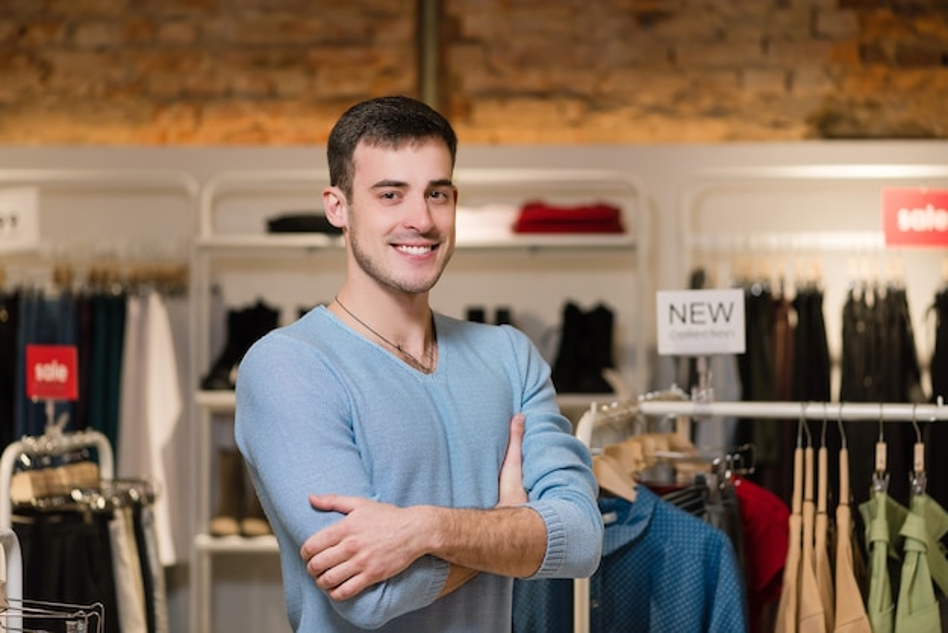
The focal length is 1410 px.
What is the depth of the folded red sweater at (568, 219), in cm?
486.3
